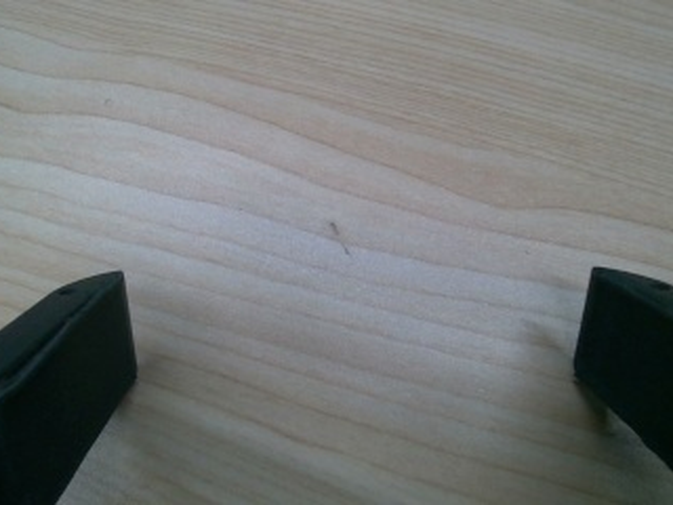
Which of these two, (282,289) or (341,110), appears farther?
(341,110)

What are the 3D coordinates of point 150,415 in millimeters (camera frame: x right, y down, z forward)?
(-38, 33, 91)

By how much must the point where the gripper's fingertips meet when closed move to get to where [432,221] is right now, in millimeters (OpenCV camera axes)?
(20, -14, 1)

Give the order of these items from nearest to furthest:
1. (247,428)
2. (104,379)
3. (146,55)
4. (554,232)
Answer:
1. (104,379)
2. (247,428)
3. (554,232)
4. (146,55)

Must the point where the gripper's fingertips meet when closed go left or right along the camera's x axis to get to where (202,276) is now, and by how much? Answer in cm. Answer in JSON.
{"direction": "left", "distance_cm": 3.4}

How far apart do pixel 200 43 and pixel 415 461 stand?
130 millimetres

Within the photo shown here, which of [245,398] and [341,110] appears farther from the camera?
[341,110]

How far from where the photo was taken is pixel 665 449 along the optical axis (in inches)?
2.72

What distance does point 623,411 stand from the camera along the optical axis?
0.251ft

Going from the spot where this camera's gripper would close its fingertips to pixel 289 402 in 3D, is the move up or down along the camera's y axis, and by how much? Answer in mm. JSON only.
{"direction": "down", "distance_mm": 24}

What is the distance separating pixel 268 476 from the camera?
0.09 metres

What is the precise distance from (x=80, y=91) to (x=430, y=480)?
134 mm

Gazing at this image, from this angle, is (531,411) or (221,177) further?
(221,177)

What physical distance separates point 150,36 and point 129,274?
0.08m

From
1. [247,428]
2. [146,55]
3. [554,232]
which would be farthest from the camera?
[146,55]

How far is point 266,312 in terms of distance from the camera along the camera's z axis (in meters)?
0.10

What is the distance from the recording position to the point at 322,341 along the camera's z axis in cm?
10.0

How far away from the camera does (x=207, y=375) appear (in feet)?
0.31

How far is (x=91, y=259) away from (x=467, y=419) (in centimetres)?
9.1

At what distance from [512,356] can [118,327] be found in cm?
7.9

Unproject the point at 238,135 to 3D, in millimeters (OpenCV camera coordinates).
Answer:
(-27, -32, 123)

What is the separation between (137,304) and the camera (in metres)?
0.10

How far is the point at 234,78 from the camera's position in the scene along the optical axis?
0.434 feet

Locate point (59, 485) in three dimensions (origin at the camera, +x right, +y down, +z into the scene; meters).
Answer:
(-0.038, 0.032, 0.060)

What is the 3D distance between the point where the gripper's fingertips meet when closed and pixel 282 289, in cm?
1.8

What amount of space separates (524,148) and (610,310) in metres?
0.06

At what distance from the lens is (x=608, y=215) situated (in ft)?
0.39
